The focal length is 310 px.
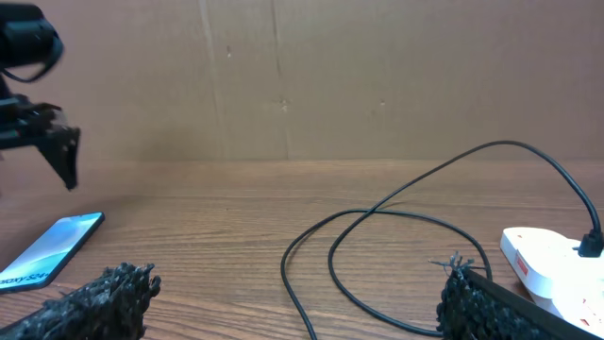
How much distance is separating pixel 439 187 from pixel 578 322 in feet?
0.89

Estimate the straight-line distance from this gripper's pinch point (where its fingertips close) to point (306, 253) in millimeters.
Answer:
300

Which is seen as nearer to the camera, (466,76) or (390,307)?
(390,307)

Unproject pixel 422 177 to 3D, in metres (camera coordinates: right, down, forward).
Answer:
(0.215, 0.015, 0.533)

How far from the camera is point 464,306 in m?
0.09

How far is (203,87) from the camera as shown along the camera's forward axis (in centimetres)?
63.9

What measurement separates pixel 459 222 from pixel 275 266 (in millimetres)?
254

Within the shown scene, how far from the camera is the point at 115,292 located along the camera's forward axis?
7.7 centimetres

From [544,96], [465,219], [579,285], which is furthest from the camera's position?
[544,96]

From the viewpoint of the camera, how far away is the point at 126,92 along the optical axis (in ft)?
2.23

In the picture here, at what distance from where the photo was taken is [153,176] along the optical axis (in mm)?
654

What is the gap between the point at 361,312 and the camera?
0.986ft

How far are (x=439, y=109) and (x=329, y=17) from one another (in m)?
0.26

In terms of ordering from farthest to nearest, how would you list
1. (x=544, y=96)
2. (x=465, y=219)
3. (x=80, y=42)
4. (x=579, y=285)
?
1. (x=80, y=42)
2. (x=544, y=96)
3. (x=465, y=219)
4. (x=579, y=285)

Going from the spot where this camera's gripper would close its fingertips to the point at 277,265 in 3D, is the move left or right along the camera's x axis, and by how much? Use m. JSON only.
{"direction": "left", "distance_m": 0.026}

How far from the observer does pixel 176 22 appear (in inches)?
23.43

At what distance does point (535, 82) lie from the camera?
1.690 ft

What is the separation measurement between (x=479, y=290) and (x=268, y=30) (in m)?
0.58

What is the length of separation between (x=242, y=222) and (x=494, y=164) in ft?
1.51

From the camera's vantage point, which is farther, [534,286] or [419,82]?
[419,82]

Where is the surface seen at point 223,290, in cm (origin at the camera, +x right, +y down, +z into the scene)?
(-8.5, 13.7, 34.3)

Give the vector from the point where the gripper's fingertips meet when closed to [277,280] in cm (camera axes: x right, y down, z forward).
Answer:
(-2.4, 9.3, 25.6)

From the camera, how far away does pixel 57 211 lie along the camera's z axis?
21.59 inches

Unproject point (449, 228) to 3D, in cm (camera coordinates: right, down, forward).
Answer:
(19.9, 7.9, 40.4)

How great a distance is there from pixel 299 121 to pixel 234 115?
0.14m

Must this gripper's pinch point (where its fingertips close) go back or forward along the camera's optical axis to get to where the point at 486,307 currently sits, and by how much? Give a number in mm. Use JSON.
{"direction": "back", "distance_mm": 19}

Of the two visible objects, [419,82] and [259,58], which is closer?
[419,82]
